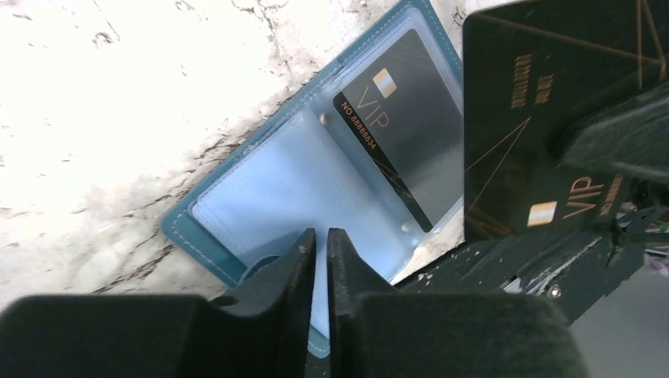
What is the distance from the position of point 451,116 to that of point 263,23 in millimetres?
99

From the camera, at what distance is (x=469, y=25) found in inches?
3.14

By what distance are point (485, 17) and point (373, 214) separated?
10.3 centimetres

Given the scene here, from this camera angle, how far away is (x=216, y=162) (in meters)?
0.14

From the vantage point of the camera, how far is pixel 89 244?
0.12 meters

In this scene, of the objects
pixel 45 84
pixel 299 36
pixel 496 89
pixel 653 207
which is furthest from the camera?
pixel 653 207

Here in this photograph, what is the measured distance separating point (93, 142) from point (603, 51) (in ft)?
0.51

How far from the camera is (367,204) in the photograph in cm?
16.3

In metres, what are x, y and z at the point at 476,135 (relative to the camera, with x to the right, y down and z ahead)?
(0.041, -0.016, 0.099)

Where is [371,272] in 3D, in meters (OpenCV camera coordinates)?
(0.010, 0.023, 0.094)

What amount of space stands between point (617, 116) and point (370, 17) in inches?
4.31

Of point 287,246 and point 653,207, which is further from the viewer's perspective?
point 653,207

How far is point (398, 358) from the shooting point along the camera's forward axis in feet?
0.10

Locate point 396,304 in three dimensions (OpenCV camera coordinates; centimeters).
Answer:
(0.6, 1.1, 3.3)

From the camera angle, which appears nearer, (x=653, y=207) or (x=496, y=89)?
(x=496, y=89)

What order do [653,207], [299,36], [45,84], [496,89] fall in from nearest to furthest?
[496,89]
[45,84]
[299,36]
[653,207]

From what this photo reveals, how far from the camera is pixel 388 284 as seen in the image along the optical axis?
8.6cm

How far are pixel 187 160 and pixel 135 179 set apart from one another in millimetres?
19

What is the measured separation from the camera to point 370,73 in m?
0.15

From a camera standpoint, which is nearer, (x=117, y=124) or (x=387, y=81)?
(x=117, y=124)

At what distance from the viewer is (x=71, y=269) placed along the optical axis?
12.2cm

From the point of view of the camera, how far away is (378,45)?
0.510 feet

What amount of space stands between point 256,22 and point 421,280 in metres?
0.16
